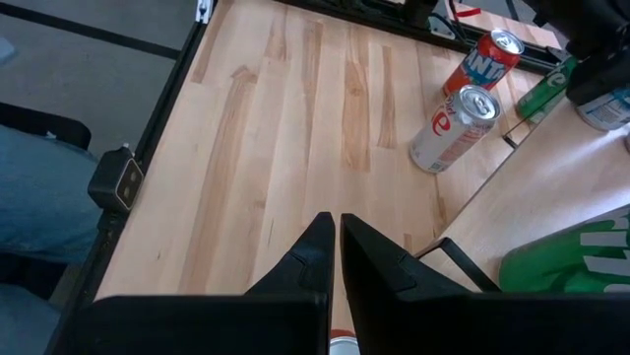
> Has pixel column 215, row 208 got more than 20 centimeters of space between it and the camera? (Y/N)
Y
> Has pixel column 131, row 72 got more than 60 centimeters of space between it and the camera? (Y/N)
Y
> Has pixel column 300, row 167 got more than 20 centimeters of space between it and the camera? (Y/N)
Y
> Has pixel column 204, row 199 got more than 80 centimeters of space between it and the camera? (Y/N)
N
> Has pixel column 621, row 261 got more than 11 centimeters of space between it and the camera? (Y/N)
Y
